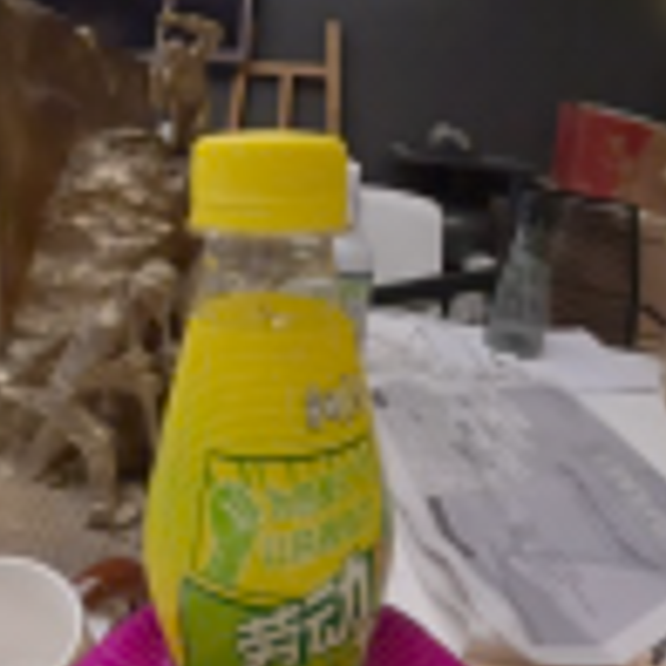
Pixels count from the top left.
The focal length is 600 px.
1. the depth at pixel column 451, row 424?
22.3 inches
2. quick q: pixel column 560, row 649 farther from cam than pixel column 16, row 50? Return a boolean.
false
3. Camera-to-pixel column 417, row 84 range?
83.8 inches
